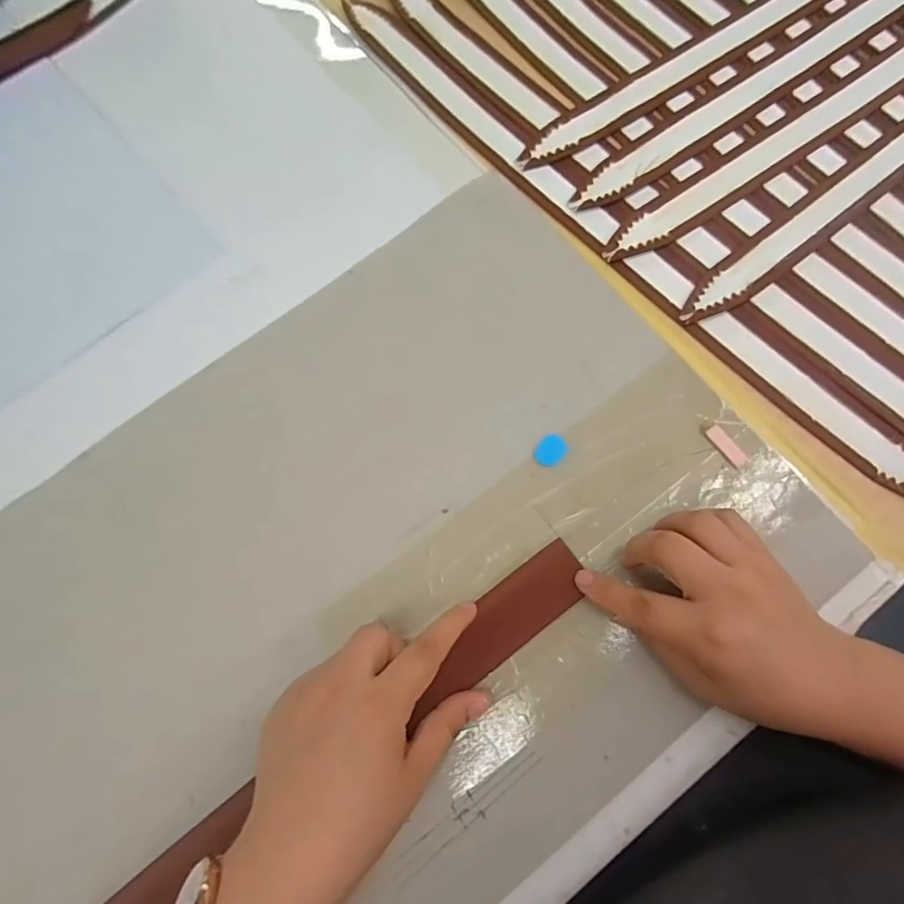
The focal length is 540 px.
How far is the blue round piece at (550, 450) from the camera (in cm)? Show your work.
Edge pixels: (533, 451), (569, 451)
Physical size ~ 2.3 cm
Size in pixels = 569 - 533 = 36 px
Depth = focal length * physical size / size in pixels = 540 * 2.3 / 36 = 34.5 cm
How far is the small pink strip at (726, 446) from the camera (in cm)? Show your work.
Edge pixels: (707, 426), (745, 466)
Physical size ~ 3.4 cm
Size in pixels = sqrt((745 - 707)**2 + (466 - 426)**2) = 55 px
Depth = focal length * physical size / size in pixels = 540 * 3.4 / 55 = 33.4 cm
